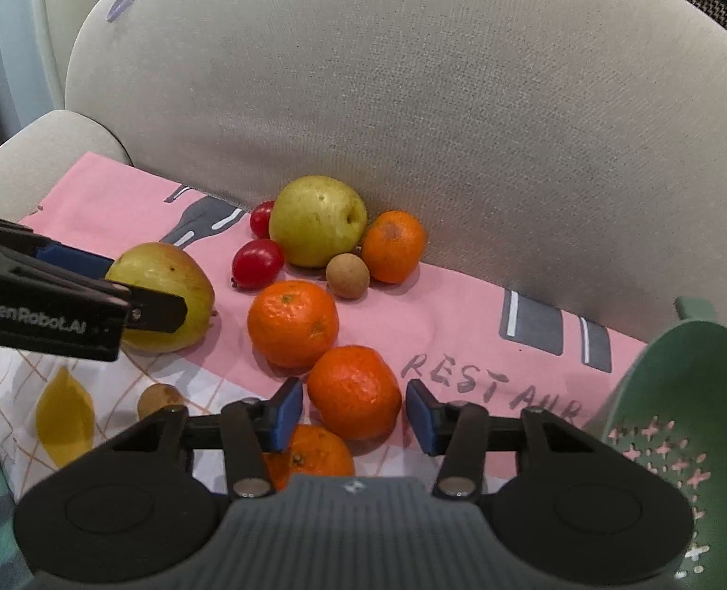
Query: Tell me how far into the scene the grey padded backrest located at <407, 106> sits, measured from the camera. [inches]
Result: 7.7 in
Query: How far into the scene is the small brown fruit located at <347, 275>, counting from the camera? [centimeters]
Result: 20.4 cm
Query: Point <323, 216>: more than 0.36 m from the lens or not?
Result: no
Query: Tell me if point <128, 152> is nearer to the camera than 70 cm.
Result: yes
